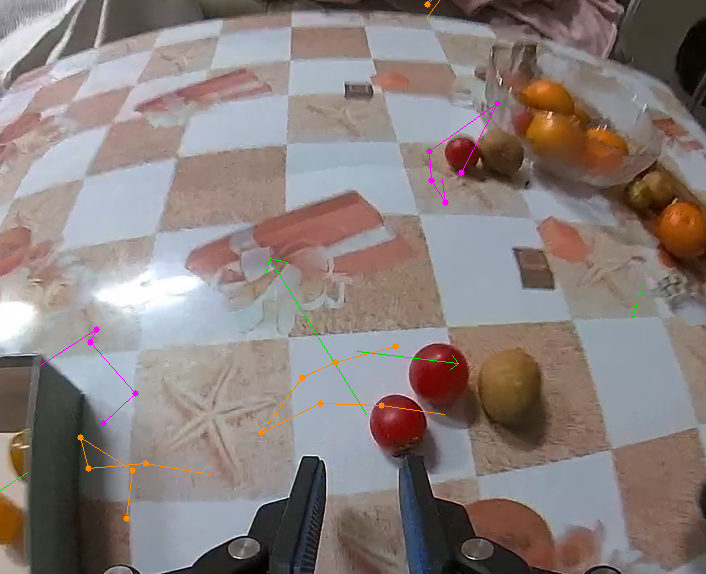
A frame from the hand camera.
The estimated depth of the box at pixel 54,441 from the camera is 11.6 cm.
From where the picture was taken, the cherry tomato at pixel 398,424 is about 13.3 cm away.
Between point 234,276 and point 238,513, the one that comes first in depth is point 238,513.
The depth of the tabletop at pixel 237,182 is 21.7 cm.
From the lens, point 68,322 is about 16.5 cm away.
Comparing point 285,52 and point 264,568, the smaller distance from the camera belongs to point 264,568.
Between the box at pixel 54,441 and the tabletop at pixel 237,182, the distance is 15.5 cm.
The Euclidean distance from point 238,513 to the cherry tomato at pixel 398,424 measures 6.5 cm.
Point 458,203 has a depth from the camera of 21.6 cm.
